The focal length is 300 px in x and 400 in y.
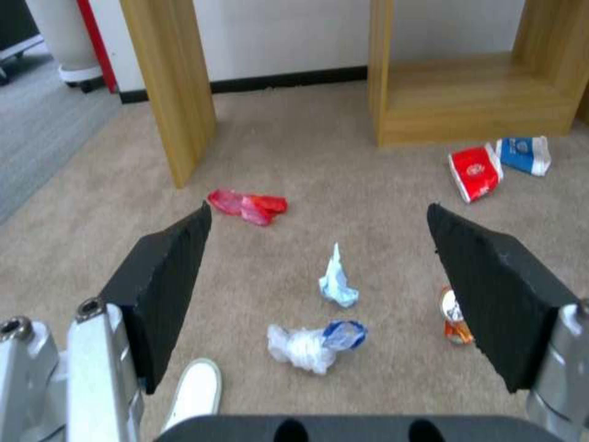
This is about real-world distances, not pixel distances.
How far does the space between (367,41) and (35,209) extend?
1.34 m

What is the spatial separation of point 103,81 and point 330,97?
4.490ft

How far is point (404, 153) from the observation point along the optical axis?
0.94m

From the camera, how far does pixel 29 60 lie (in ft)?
7.56

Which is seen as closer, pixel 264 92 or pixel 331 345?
pixel 331 345

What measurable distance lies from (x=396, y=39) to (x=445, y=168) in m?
0.62

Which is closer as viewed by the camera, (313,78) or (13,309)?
(13,309)

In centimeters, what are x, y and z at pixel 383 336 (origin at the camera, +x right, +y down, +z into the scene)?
(16.8, 16.8, 56.3)

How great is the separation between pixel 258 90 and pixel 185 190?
63.6 centimetres

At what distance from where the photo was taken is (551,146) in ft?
2.87

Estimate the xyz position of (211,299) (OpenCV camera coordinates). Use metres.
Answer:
(-0.188, 0.134, 0.663)

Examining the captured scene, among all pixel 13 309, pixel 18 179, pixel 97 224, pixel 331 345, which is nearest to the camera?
pixel 331 345

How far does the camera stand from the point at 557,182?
778 millimetres

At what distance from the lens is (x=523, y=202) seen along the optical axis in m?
0.74

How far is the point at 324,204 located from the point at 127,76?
1.19 meters

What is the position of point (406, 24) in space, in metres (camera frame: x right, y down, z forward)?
(0.468, -0.618, 1.237)

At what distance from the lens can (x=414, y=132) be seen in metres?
0.95

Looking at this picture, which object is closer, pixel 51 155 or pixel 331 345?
pixel 331 345

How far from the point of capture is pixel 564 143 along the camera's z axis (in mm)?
875

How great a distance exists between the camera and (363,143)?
100.5 cm

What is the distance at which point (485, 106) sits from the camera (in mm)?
910

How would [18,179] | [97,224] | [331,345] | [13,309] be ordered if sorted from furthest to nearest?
1. [18,179]
2. [97,224]
3. [13,309]
4. [331,345]

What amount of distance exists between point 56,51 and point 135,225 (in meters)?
1.31
